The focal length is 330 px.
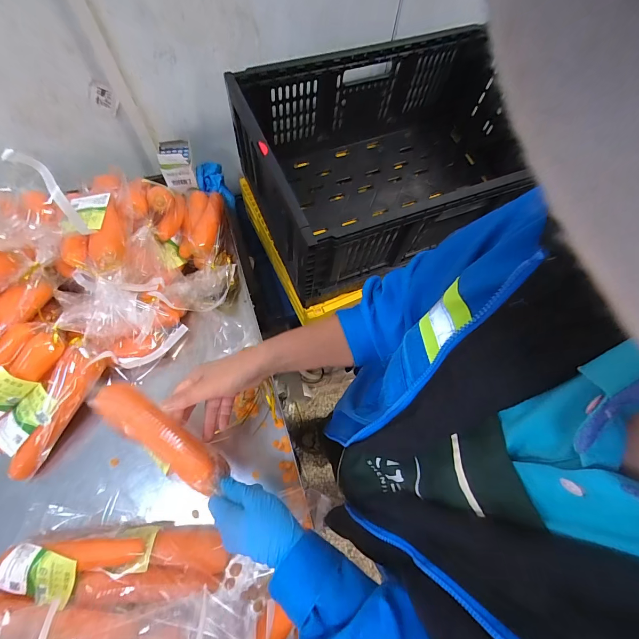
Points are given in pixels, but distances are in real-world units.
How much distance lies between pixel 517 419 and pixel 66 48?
2.725ft

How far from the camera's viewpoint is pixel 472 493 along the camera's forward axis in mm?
242

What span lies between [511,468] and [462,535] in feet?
0.224

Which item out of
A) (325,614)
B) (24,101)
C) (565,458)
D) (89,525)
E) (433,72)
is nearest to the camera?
(565,458)

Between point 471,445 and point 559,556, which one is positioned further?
point 471,445

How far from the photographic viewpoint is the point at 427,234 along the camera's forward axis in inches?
24.51

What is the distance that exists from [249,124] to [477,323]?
1.627 feet

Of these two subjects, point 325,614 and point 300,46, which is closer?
point 325,614

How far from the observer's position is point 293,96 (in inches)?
25.86

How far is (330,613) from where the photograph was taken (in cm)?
30.6

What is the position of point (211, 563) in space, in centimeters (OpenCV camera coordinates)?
(-14.2, 32.0, 43.3)

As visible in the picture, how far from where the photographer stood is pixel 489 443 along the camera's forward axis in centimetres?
23.5

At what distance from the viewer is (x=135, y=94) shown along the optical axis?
0.644 m

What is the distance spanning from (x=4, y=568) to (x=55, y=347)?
0.932ft

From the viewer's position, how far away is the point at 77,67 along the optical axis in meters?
0.579

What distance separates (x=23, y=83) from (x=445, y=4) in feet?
2.668

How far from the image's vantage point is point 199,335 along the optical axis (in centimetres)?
60.3

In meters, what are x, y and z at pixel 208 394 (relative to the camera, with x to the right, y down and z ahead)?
(-0.130, 0.088, 0.385)

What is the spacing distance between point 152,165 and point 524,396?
886mm

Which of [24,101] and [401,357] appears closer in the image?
[401,357]

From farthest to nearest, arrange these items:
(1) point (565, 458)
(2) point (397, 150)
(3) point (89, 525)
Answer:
(2) point (397, 150) → (3) point (89, 525) → (1) point (565, 458)

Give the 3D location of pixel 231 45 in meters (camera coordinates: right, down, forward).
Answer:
(-0.175, -0.549, 0.661)

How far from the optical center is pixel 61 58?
564mm
